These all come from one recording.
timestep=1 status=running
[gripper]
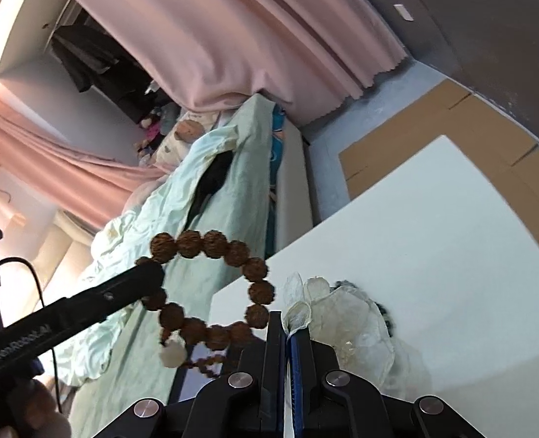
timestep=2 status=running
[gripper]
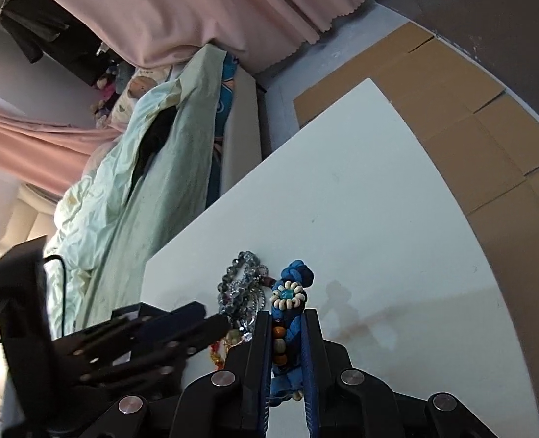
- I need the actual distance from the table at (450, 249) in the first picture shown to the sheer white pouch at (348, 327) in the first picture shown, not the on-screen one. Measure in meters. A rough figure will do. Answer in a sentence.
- In the real scene, the table at (450, 249) in the first picture shown and the sheer white pouch at (348, 327) in the first picture shown are separated by 0.16 m, point to point.
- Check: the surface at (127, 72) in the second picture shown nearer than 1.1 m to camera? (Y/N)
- N.
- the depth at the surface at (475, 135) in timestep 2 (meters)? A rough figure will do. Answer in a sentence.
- The surface at (475, 135) in timestep 2 sits 0.60 m from the camera.
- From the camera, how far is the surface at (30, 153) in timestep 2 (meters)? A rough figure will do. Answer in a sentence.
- The range from the camera to the surface at (30, 153) in timestep 2 is 1.78 m.
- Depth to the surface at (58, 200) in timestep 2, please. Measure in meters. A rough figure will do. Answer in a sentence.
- Judging by eye, the surface at (58, 200) in timestep 2 is 2.21 m from the camera.
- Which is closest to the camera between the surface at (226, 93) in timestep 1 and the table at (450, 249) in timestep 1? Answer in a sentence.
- Looking at the surface at (226, 93) in timestep 1 and the table at (450, 249) in timestep 1, the camera sits closer to the table at (450, 249) in timestep 1.
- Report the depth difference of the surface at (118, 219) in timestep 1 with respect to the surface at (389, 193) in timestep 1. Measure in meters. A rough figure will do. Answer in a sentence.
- The difference in camera distance, the surface at (118, 219) in timestep 1 minus the surface at (389, 193) in timestep 1, is 1.21 m.
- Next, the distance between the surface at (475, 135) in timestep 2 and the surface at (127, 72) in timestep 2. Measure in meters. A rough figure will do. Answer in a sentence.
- A string stretched from the surface at (475, 135) in timestep 2 to the surface at (127, 72) in timestep 2 would measure 2.45 m.
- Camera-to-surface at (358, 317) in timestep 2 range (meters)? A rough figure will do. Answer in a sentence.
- The surface at (358, 317) in timestep 2 lies at roughly 0.17 m from the camera.
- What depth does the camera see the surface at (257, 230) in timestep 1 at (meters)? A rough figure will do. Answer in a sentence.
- The estimated depth of the surface at (257, 230) in timestep 1 from the camera is 0.76 m.
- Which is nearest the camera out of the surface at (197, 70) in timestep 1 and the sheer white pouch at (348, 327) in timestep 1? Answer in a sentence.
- Of the sheer white pouch at (348, 327) in timestep 1 and the surface at (197, 70) in timestep 1, the one nearer the lens is the sheer white pouch at (348, 327) in timestep 1.
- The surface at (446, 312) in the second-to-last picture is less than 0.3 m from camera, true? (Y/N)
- Y.
